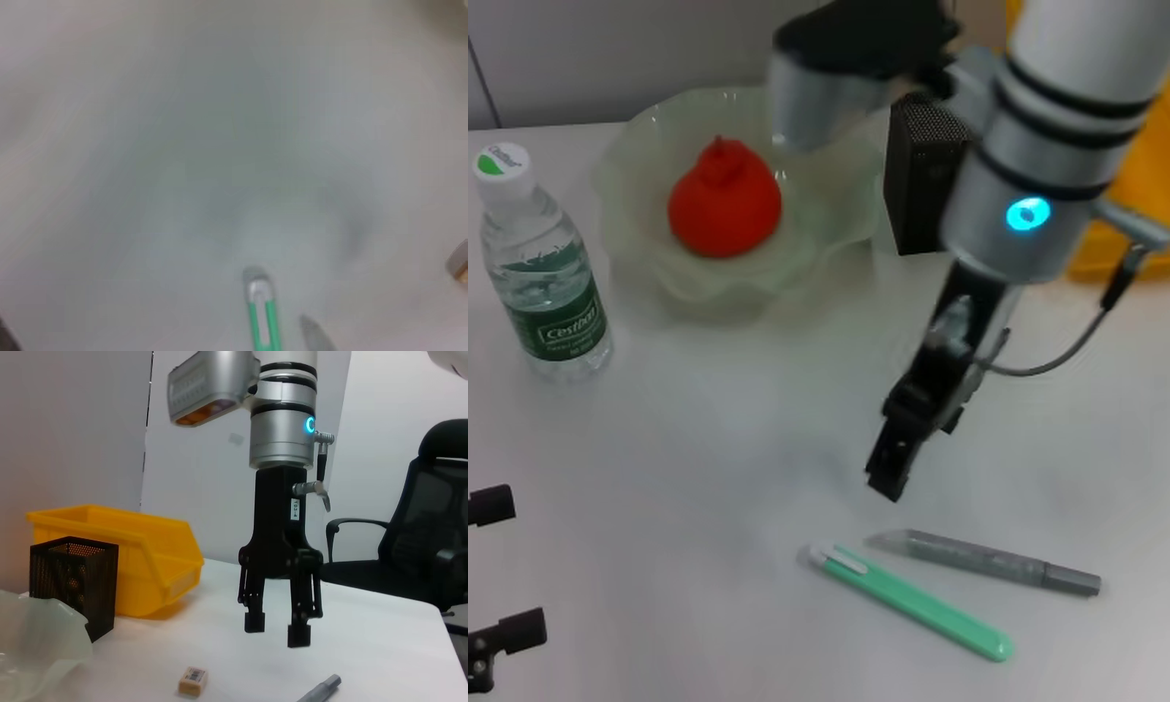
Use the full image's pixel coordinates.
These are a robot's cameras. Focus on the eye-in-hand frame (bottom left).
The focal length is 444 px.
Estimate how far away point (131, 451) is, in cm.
91.7
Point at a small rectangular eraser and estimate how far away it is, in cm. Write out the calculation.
Position in the image: (194, 680)
Edge pixels: (181, 677), (202, 686)
Apparent size = √((202 - 181)² + (686 - 677)²) = 23 px
Actual size ≈ 2.2 cm
Distance from the camera = focal length × actual size / apparent size = 444 × 2.2 / 23 = 42.5 cm
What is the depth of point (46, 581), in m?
0.497
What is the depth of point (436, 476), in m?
2.206
